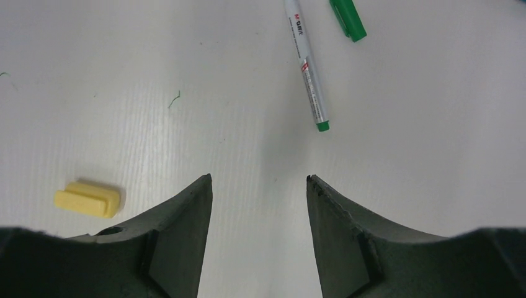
### In 'from the camera, the green cap at pixel [347, 18] is on the ___ of the yellow cap at pixel [87, 198]', which option is incorrect, right or left?
left

### Sliding the green cap at pixel [347, 18] away from the yellow cap at pixel [87, 198]? Push it left or right, as the camera sees it?
right

### Viewed upside down, would the yellow cap at pixel [87, 198] look higher in the photo than the green cap at pixel [347, 18]?
yes

